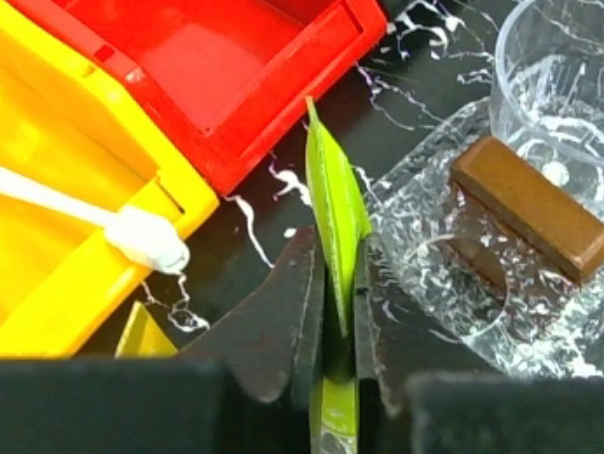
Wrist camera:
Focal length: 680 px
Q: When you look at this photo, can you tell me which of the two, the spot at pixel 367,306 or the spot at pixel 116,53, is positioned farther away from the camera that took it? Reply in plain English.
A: I'd go with the spot at pixel 116,53.
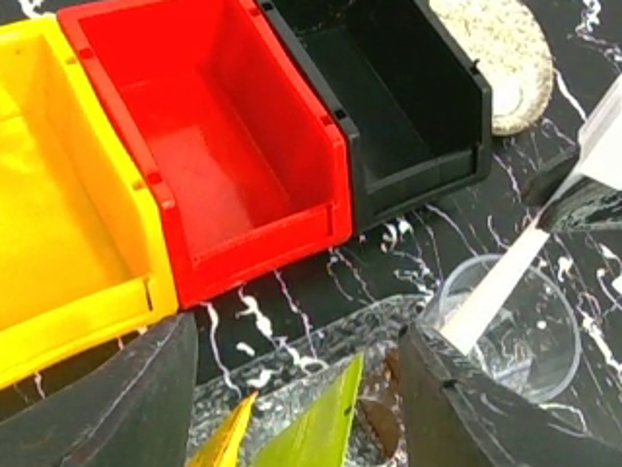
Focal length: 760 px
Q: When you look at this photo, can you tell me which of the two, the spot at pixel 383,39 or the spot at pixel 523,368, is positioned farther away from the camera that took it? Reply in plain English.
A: I'd go with the spot at pixel 383,39.
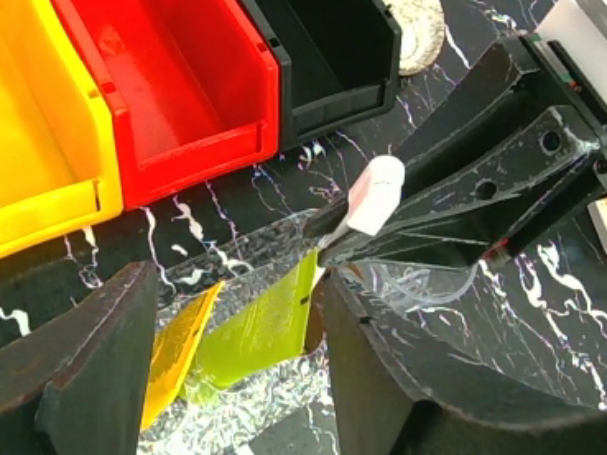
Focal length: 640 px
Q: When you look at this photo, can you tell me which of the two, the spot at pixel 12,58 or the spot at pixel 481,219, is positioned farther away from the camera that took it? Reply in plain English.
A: I'd go with the spot at pixel 12,58.
